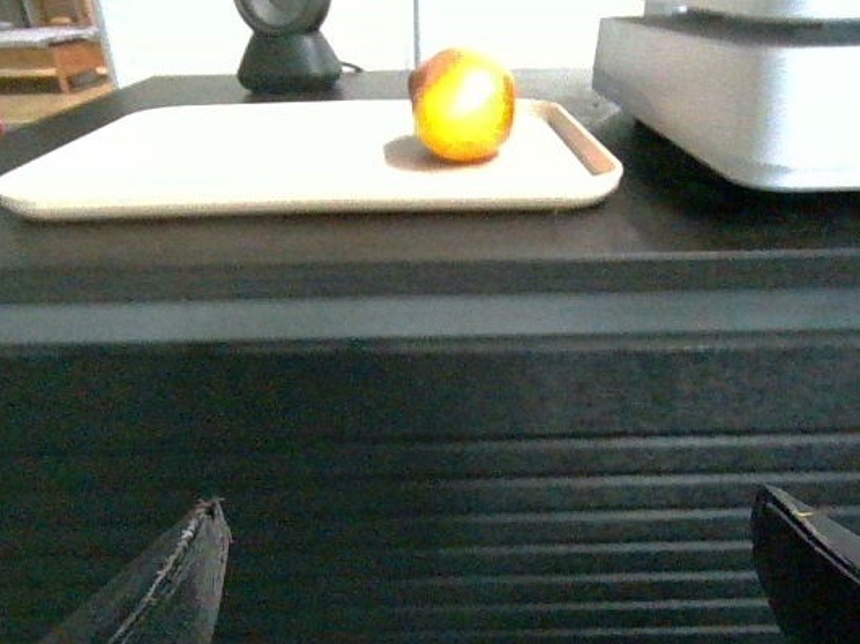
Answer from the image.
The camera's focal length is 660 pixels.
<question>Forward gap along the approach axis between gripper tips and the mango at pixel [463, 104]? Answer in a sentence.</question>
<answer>The remaining forward travel before the fingers are even with the mango at pixel [463, 104] is 0.293 m.</answer>
